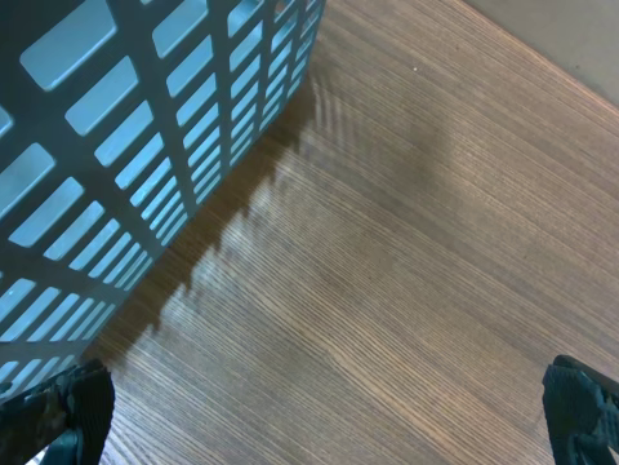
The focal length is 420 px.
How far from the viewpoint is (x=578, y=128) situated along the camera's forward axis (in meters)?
0.41

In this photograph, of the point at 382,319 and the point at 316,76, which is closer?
the point at 382,319

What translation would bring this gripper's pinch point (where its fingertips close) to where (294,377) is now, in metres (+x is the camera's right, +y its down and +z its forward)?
(-0.015, 0.074, 0.217)

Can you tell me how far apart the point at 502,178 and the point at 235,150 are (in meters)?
0.25

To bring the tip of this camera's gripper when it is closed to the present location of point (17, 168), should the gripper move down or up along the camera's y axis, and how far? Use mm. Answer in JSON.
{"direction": "up", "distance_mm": 51}

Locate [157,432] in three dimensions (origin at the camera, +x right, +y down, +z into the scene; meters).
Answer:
(-0.105, 0.139, 0.295)

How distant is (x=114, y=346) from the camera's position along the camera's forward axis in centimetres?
31.1

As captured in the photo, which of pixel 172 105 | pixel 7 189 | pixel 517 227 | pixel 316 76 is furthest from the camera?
pixel 316 76

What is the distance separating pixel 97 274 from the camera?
21.3 centimetres

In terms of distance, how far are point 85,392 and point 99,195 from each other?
9.8 cm

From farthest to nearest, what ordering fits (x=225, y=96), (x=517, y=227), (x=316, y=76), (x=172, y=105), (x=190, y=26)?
(x=316, y=76) > (x=517, y=227) > (x=225, y=96) > (x=172, y=105) > (x=190, y=26)

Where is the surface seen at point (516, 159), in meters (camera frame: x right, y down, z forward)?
(0.199, -0.070, 0.390)

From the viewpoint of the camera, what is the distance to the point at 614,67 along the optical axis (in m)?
0.39

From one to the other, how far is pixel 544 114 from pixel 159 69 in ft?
1.30

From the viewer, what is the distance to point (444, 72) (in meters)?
0.41

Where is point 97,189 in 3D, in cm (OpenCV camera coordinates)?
(-7.9, -1.6, 15.9)

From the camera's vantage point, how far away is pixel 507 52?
0.43 metres

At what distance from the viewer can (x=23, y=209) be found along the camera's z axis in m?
0.13

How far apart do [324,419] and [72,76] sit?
271mm

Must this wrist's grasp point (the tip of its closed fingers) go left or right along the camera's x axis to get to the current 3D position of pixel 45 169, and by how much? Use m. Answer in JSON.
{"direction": "left", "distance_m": 0.081}

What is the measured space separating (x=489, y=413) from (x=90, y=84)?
1.091 ft

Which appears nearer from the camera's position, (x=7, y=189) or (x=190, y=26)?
(x=7, y=189)

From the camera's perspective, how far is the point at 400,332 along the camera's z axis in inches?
12.95

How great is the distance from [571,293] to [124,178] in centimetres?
36.0

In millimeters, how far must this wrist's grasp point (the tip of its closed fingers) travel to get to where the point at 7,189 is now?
100

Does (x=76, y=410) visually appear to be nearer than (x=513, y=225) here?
Yes

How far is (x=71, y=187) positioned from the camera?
0.14m
